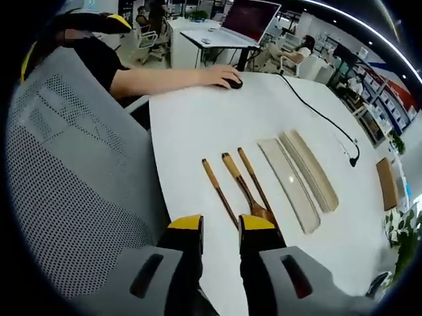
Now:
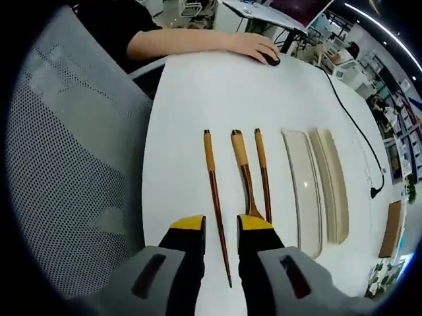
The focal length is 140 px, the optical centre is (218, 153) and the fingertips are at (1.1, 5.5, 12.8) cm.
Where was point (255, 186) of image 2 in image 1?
[251, 189]
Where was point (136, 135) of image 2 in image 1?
[144, 167]
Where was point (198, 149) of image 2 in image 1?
[201, 174]
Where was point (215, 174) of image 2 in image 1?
[221, 189]
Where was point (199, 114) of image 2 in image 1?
[192, 145]
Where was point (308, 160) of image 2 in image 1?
[283, 157]
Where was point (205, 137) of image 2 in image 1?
[204, 164]
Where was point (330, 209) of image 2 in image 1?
[313, 187]
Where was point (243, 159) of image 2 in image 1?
[236, 172]
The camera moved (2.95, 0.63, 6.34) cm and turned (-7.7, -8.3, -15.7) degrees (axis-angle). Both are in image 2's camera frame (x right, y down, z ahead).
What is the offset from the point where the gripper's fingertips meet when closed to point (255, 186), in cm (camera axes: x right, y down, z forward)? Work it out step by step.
Match in image 1: (251, 189)
Lens distortion: small
Without the rotation = (251, 189) rotated by (7.7, 8.3, 15.7) degrees = (263, 181)
Shift in x = 263 - 255 = 8 px, too small to triangulate
Estimated depth ≈ 18.4 cm
Right of the camera ≈ 5.1 cm
Down from the camera ≈ 4.6 cm
Offset = (right, down, depth) - fingertips = (5.1, 4.6, 18.4) - (1.1, 5.5, 12.8) = (4.0, -0.9, 5.6) cm
Between the fingers? no
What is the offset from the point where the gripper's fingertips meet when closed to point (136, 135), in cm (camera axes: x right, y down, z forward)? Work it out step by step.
Match in image 1: (144, 167)
Lens distortion: too large to triangulate
Estimated depth ≈ 20.1 cm
Right of the camera ≈ -13.5 cm
Down from the camera ≈ -3.0 cm
Offset = (right, down, depth) - fingertips = (-13.5, -3.0, 20.1) - (1.1, 5.5, 12.8) = (-14.6, -8.5, 7.3) cm
Between the fingers? no
